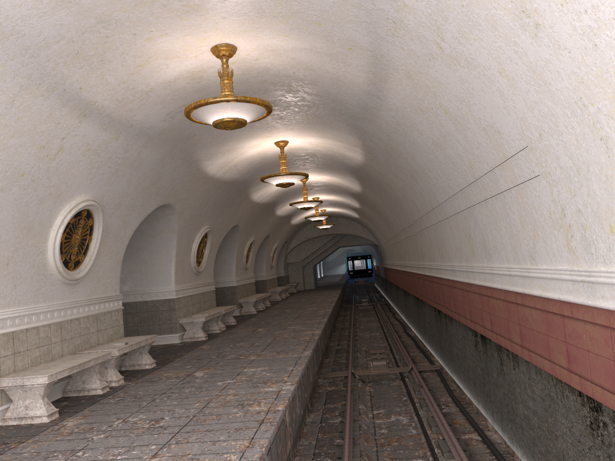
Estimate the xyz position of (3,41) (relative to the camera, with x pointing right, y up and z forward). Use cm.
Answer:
(-256, 160, 449)

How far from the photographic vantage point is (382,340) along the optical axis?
55.6ft

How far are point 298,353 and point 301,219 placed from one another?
711 inches

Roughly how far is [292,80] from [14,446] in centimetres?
529

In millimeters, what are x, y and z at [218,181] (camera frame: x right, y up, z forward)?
(-1980, 1094, 11904)

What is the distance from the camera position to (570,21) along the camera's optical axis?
2.78 metres

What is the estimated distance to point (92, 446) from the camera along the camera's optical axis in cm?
472

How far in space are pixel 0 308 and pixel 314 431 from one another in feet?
14.9

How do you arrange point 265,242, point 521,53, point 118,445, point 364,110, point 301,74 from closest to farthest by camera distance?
1. point 521,53
2. point 118,445
3. point 301,74
4. point 364,110
5. point 265,242

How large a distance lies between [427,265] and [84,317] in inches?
279

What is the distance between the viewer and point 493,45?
3.65 metres

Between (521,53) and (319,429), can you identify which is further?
(319,429)

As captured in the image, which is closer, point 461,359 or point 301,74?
point 301,74

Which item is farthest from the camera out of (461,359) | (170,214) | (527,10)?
(170,214)

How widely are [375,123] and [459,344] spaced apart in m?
4.23

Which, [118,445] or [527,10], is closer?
[527,10]

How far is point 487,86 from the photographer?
4.17 meters

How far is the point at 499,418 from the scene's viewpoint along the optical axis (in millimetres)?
7004

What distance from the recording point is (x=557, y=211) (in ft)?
13.1

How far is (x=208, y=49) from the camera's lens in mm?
6134

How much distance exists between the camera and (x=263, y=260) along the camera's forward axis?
77.5 feet

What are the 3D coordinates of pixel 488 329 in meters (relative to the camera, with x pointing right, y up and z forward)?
(2.29, -1.26, 6.74)

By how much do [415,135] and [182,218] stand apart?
613 centimetres
